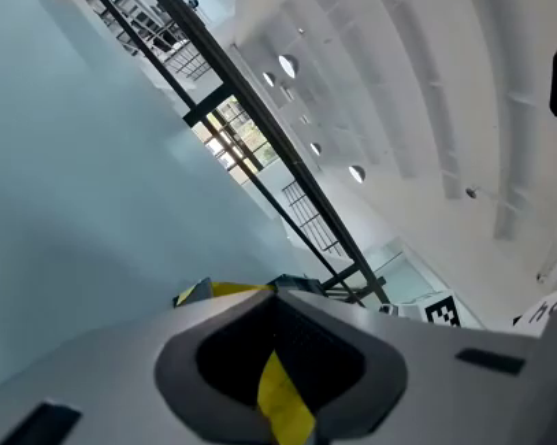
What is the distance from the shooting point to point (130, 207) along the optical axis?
229 mm

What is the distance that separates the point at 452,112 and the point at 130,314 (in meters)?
4.182

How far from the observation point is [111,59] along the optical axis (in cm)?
34.0

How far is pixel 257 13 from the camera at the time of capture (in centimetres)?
331.6

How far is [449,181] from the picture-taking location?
3.536 meters

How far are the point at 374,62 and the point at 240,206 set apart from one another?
4116 mm

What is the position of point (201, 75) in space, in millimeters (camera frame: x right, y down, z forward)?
(-2427, -4556, 5278)

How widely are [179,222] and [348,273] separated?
4.608ft

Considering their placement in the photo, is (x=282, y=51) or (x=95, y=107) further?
(x=282, y=51)

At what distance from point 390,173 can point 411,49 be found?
10.531ft

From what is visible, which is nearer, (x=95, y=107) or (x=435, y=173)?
(x=95, y=107)

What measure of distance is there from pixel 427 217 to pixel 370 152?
2.227 metres

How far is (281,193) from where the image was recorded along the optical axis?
26.088 ft

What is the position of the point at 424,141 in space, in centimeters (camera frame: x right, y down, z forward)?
(293.5, -151.4, 342.8)

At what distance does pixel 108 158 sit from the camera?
227mm

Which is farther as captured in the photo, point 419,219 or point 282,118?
point 282,118

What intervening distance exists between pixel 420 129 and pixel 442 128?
1.607 ft

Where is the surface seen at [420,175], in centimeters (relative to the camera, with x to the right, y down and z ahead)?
(329.9, -98.5, 417.7)

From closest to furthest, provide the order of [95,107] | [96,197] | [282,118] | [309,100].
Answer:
[96,197], [95,107], [309,100], [282,118]

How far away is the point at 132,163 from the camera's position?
0.891 feet

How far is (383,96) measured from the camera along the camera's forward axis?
3418mm

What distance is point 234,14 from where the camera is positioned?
10.338 feet

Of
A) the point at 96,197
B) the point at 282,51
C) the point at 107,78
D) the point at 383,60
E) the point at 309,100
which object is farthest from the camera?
the point at 309,100
